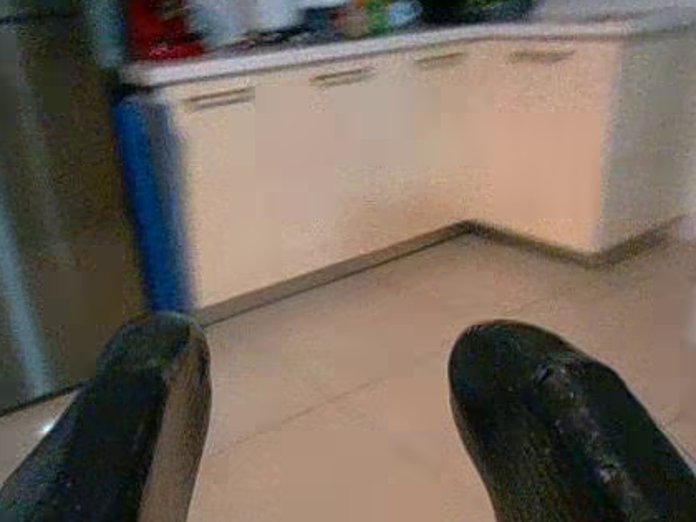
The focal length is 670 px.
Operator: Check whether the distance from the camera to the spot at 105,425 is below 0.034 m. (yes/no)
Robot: No.
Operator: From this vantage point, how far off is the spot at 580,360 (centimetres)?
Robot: 8.4
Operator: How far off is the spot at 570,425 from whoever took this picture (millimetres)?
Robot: 72
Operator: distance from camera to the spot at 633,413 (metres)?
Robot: 0.074
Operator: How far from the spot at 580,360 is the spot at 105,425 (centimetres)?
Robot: 5.6
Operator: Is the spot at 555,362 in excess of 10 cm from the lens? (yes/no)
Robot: No.
